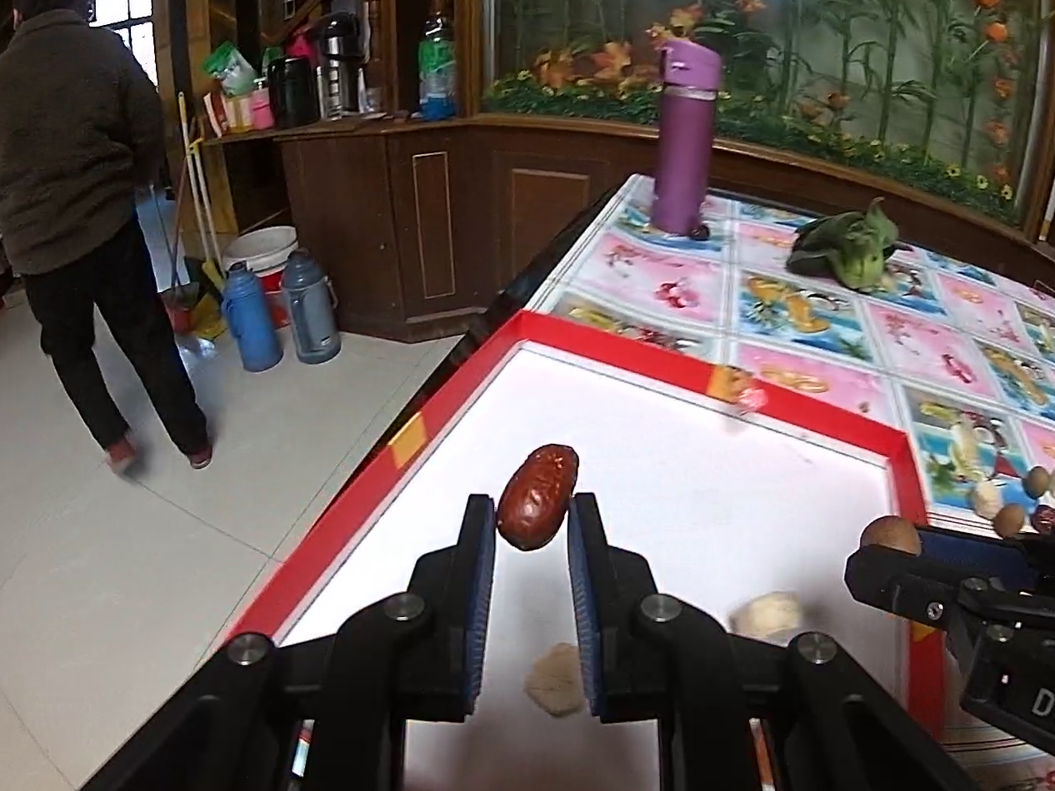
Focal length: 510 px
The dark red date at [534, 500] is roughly 1.5 cm across.
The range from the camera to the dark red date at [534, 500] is 11.1 cm.
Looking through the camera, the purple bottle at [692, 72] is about 43.0 cm away.
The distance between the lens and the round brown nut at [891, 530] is 12.5 cm.
